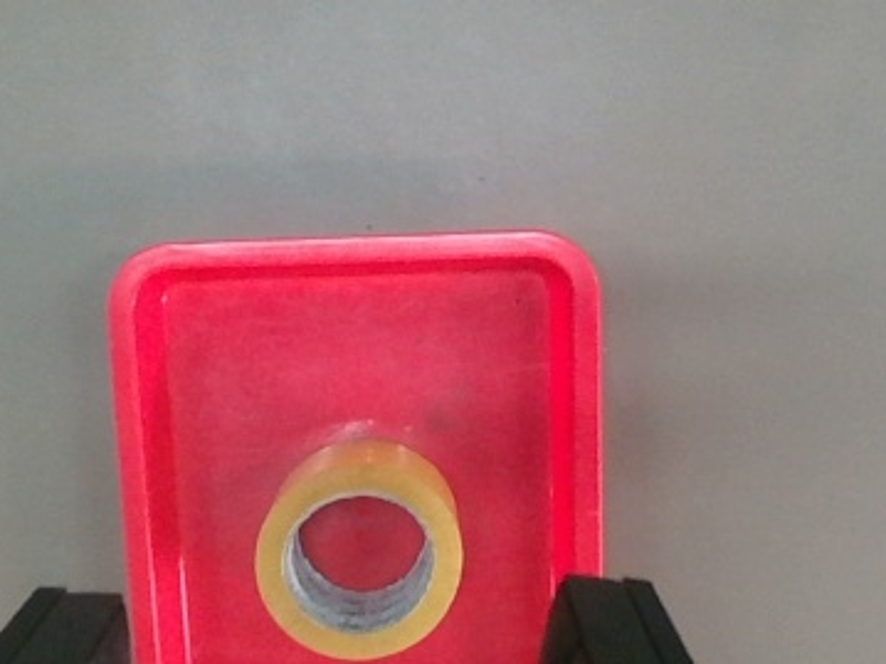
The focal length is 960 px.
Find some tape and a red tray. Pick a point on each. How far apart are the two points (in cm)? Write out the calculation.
Tape: pixel (344, 623), depth ~ 52.4 cm
Red tray: pixel (443, 346), depth ~ 54.5 cm
Gap across the image ~ 16.1 cm
Depth gap = 54.5 - 52.4 = 2.1 cm
Total distance = sqrt(gap across the image**2 + depth gap**2) = sqrt(16.1**2 + 2.1**2) = 16.2 cm
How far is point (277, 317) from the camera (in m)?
0.54
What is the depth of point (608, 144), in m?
0.53
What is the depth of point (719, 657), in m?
0.57
